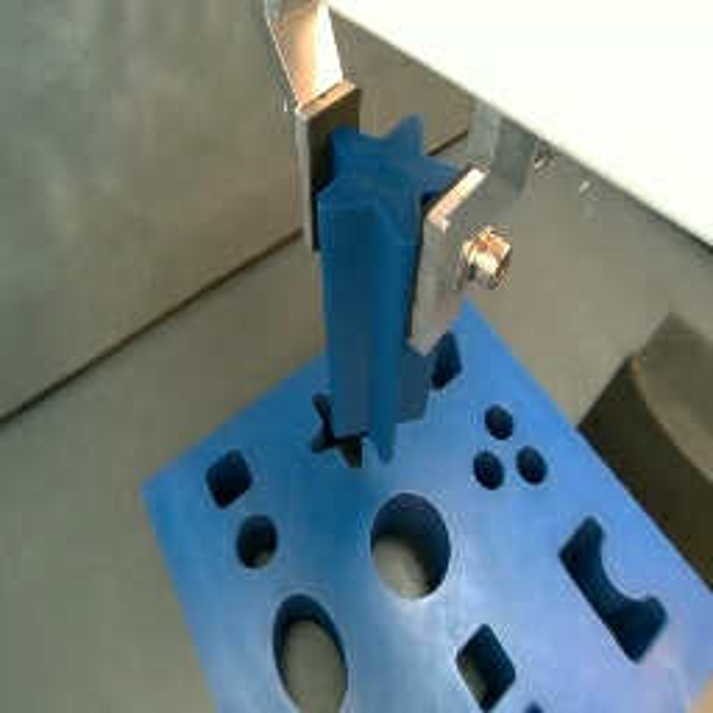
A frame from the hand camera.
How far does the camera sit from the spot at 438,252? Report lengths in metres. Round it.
around 0.11 metres
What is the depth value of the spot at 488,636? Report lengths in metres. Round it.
around 0.22 metres
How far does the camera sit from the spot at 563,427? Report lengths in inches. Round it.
around 10 inches
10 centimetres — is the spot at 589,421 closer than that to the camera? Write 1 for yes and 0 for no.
0
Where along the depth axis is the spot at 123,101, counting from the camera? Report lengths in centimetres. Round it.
around 32 centimetres
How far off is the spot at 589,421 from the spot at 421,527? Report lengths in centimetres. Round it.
around 14 centimetres
